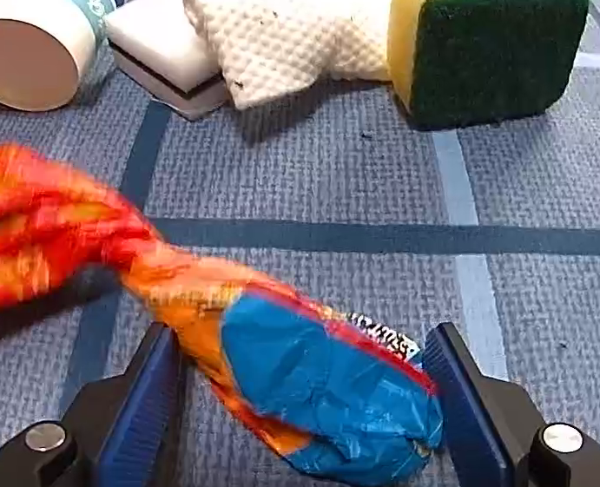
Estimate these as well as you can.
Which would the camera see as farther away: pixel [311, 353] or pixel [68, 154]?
pixel [68, 154]
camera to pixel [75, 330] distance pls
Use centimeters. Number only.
14
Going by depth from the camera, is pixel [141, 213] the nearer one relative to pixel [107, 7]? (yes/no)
Yes.
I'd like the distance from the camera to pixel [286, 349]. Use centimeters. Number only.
11
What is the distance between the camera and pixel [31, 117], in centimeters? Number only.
19
